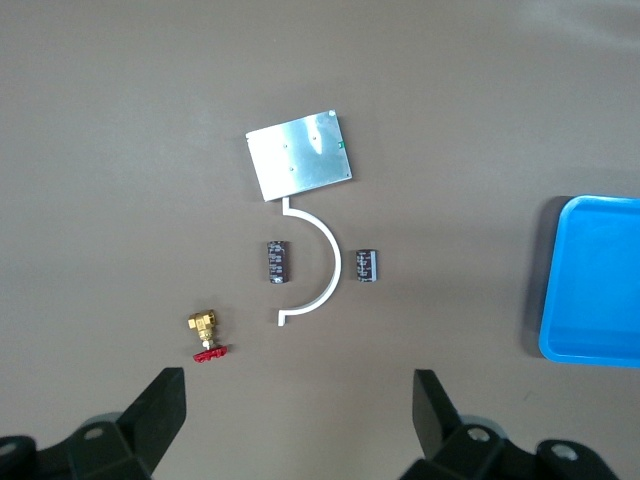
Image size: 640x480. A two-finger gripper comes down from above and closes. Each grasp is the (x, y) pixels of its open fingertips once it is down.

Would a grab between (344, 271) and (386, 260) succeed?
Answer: Yes

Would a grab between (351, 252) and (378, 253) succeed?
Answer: Yes

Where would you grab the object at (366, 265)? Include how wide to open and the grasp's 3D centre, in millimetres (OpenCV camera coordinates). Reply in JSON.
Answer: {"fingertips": [[350, 263], [379, 263]], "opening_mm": 46, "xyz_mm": [65, 30, 604]}

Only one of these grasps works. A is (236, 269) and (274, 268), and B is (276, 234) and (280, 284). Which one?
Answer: B

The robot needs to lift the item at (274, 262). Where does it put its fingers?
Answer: [[264, 263], [292, 259]]

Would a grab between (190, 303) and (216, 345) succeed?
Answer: No

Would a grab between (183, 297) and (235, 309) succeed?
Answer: No

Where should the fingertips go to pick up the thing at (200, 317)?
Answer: [[196, 335], [220, 330]]

